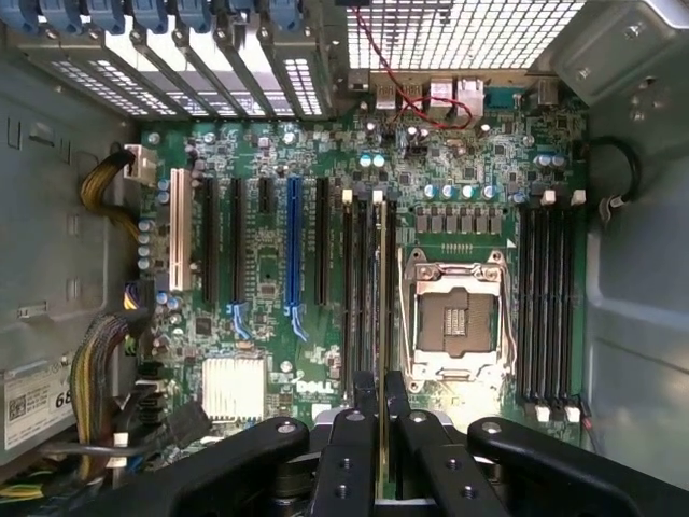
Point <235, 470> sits 9 cm from the camera.
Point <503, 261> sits 30 cm from the camera.
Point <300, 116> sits 30 cm from the camera.
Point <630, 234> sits 25 cm from the camera.
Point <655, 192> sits 23 cm from the camera.
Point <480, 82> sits 27 cm from the camera.
